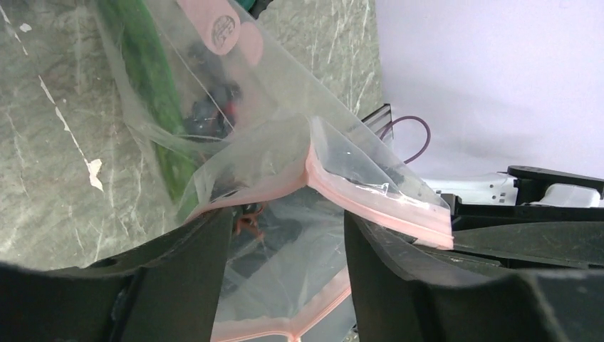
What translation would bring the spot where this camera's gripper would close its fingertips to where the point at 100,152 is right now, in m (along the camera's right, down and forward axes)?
(-0.194, -0.038, 0.155)

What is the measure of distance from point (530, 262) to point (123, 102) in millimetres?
356

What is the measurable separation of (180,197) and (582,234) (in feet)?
1.173

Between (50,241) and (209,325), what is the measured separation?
267 millimetres

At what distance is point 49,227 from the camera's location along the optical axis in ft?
0.928

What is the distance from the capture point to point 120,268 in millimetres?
69

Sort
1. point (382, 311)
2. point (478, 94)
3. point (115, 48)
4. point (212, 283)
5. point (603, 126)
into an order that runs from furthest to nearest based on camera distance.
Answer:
point (478, 94), point (603, 126), point (115, 48), point (212, 283), point (382, 311)

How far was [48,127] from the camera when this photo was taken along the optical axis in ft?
0.888

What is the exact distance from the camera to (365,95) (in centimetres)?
66.8

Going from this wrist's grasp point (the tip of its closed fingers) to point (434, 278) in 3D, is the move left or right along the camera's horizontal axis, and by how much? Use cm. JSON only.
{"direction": "right", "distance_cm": 3.4}

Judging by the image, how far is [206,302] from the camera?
0.107m

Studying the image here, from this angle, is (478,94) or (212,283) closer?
(212,283)

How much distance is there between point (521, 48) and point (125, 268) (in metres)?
0.664

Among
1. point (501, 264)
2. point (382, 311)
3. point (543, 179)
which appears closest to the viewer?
point (382, 311)

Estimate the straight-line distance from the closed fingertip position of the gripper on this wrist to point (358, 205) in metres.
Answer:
0.042

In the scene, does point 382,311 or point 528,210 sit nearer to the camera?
point 382,311

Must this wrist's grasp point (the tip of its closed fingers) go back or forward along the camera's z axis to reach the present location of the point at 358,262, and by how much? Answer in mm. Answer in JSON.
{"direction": "back", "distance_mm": 40}

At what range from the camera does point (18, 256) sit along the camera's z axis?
0.886ft

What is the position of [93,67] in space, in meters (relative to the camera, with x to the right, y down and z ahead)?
(-0.197, -0.100, 0.289)

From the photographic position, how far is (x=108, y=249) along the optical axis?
0.325 m

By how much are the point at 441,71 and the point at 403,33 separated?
11.2 cm

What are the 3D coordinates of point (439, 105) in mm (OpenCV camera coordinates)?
(300, -148, 666)

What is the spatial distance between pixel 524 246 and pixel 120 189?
0.349 meters

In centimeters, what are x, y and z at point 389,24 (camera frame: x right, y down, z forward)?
(18.8, -31.7, 65.3)

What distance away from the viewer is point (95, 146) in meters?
0.301

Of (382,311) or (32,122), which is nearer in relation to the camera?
(382,311)

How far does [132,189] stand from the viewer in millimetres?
334
